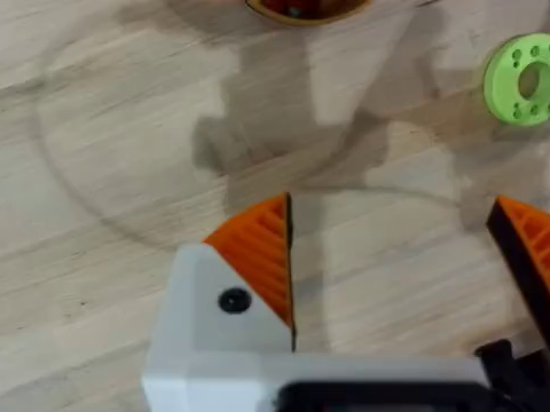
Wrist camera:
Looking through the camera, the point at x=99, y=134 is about thirty-two centimetres away.
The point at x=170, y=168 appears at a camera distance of thirty-three centimetres.
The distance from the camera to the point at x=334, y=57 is thirty-three centimetres.
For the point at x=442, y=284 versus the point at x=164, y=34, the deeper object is the point at x=442, y=284.
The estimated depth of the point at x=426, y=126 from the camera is thirty-five centimetres.
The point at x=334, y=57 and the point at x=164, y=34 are thirteen centimetres apart.
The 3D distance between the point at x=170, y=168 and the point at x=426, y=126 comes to twenty-one centimetres.
